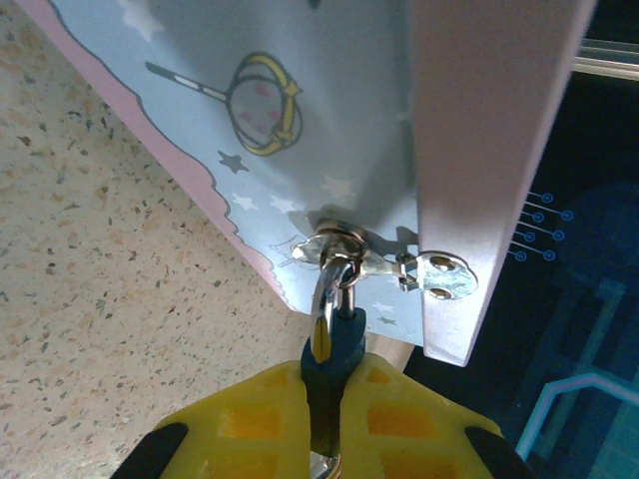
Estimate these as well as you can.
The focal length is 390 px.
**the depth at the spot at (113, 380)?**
roughly 139 millimetres

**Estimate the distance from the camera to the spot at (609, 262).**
roughly 613 millimetres

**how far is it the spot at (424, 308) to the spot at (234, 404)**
roughly 54 millimetres

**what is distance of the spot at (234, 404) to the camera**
roughly 70 millimetres

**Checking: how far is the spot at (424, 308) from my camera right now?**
roughly 101 millimetres

